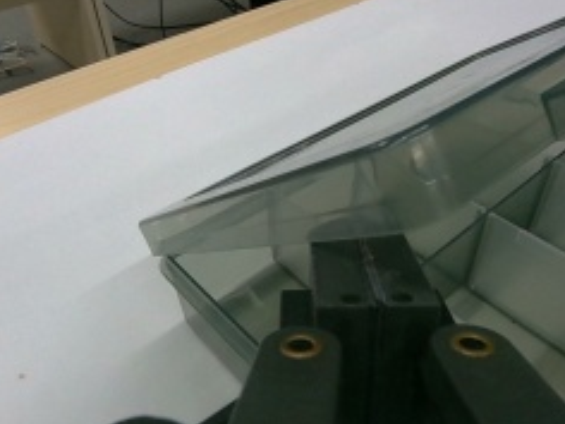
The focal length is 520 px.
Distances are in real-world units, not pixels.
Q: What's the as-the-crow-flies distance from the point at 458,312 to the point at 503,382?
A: It comes to 14.5 centimetres.
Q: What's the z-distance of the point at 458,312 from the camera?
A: 19.9 centimetres from the camera.
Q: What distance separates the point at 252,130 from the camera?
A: Estimated at 30.5 centimetres.
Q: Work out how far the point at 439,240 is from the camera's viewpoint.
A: About 20.9 centimetres.
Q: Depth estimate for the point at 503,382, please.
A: About 6.2 centimetres.
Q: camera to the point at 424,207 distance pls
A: 7.4 centimetres, roughly.
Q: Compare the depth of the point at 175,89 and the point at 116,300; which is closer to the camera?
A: The point at 116,300 is closer to the camera.
